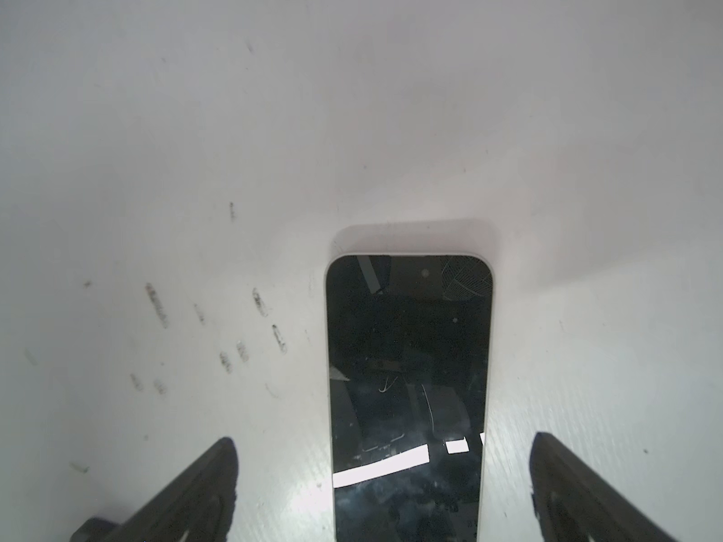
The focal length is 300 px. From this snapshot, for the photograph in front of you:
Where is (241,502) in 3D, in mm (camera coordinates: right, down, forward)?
(-64, 116, 158)

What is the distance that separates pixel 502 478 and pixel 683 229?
13.0 cm

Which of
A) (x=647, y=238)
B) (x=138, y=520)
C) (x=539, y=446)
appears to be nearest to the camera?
(x=138, y=520)

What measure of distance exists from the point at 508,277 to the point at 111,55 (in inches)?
7.85

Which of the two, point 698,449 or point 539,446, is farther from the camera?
point 698,449

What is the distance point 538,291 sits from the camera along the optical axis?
0.133 meters

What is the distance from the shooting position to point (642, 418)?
136 millimetres

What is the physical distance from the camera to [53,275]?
0.499 ft

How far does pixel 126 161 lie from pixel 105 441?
0.137m

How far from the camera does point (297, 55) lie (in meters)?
0.132

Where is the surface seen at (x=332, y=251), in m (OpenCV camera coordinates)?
(-0.013, -0.008, 0.140)

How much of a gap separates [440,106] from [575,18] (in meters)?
0.058

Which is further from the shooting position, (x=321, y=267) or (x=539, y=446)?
(x=321, y=267)

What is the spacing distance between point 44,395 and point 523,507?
25.4 cm

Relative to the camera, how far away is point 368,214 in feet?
0.447

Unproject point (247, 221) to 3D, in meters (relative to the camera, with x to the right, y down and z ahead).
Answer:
(-0.053, -0.021, 0.141)

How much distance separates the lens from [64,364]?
6.17 inches

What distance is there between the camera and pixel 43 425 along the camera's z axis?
0.162m

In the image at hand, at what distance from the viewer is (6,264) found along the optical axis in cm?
15.3

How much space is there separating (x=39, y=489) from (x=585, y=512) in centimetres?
26.2

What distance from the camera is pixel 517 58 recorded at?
12.5 cm

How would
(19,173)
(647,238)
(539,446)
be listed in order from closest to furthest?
(539,446), (647,238), (19,173)
